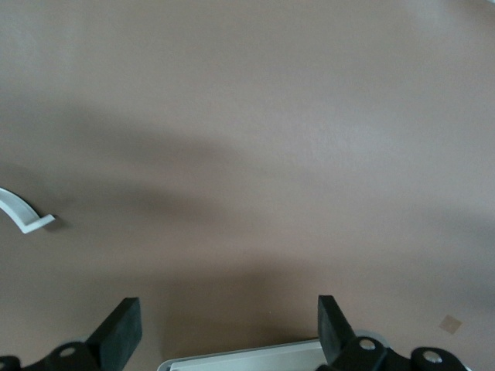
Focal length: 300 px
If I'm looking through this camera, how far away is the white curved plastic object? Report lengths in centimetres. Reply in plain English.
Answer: 35.0 centimetres.
